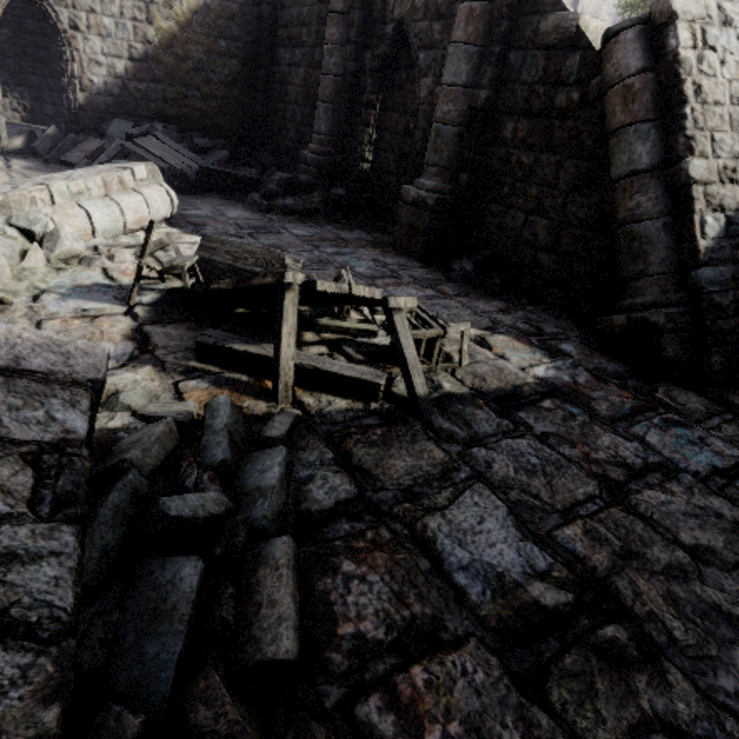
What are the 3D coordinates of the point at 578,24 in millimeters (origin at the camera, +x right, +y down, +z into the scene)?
(2994, -5008, 7971)

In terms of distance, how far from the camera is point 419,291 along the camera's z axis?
28.0 feet

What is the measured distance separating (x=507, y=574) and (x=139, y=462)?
2.32 metres

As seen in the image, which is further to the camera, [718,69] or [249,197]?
[249,197]

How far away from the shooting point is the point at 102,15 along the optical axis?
45.3ft

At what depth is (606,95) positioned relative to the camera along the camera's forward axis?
7.34 m

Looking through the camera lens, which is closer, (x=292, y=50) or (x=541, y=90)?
(x=541, y=90)

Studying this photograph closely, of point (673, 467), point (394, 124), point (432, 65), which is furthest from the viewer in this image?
point (394, 124)

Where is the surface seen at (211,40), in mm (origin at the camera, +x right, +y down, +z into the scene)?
(-4684, -9590, 15409)

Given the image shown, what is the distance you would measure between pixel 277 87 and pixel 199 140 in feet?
9.63

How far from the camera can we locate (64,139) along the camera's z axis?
13944mm

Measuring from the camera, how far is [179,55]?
15176mm

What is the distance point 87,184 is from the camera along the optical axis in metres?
8.18

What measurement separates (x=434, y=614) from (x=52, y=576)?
7.15ft

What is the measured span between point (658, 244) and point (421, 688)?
249 inches

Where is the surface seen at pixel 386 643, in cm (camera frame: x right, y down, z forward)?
(8, 144, 280)

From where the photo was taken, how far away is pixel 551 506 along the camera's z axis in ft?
13.4

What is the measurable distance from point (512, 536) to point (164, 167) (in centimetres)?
1241

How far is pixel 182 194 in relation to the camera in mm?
12410

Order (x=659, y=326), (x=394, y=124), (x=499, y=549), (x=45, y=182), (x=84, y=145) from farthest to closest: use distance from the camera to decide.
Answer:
(x=84, y=145)
(x=394, y=124)
(x=45, y=182)
(x=659, y=326)
(x=499, y=549)

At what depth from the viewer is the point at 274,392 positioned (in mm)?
4753

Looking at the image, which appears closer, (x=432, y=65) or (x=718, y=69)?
(x=718, y=69)

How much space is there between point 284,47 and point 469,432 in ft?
48.6
